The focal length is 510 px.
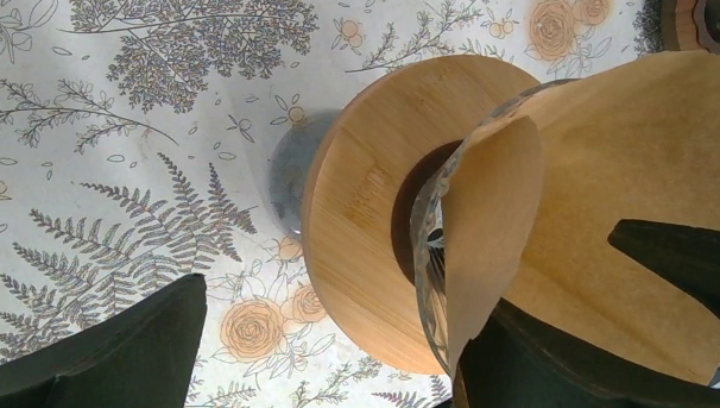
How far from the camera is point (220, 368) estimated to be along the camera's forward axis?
309 millimetres

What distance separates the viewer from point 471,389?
127 mm

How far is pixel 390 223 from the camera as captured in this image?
0.180m

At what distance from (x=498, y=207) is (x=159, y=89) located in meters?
0.219

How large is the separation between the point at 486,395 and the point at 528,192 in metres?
0.047

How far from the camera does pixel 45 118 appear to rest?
25.5 cm

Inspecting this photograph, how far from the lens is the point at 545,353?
89 mm

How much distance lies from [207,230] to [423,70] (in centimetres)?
17.3

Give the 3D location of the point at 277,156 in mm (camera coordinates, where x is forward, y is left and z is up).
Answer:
(305, 50, 28)

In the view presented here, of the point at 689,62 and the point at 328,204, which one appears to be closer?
the point at 689,62

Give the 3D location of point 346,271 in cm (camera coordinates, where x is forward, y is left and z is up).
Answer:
(17.6, 0.5, -2.3)

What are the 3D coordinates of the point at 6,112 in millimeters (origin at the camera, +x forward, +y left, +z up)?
(248, 178, 46)

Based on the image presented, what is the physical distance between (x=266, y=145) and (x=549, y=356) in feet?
0.783

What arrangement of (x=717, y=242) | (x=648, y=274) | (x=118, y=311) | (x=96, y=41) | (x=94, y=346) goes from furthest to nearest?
(x=118, y=311)
(x=96, y=41)
(x=648, y=274)
(x=717, y=242)
(x=94, y=346)

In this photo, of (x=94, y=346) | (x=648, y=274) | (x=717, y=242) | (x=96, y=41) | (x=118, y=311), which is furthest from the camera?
(x=118, y=311)

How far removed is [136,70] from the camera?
26.9cm

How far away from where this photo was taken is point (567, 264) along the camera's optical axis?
167 mm

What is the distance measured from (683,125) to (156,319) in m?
0.141

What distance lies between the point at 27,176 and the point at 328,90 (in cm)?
17.1

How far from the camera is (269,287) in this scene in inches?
12.36

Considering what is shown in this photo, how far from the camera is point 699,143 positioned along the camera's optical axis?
0.140 meters

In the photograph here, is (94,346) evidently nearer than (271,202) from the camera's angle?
Yes

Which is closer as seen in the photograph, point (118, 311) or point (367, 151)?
point (367, 151)
